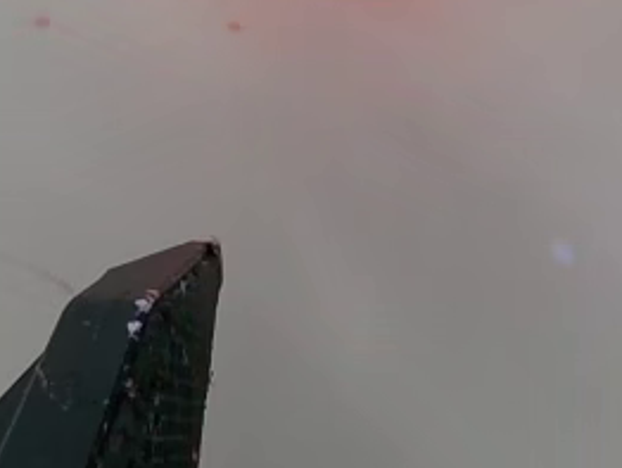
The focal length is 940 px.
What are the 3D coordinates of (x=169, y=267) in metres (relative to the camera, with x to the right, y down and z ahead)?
(-0.013, 0.003, 0.089)

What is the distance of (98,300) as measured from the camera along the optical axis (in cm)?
7.8

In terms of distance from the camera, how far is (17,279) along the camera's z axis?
0.492 ft

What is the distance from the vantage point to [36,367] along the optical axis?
7.2 cm

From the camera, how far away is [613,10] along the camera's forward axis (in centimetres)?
24.4

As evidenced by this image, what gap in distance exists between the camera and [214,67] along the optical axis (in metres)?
0.19

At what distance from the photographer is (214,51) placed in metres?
0.20

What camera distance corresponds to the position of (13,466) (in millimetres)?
64

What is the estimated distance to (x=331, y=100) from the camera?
196mm

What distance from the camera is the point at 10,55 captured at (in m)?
0.18
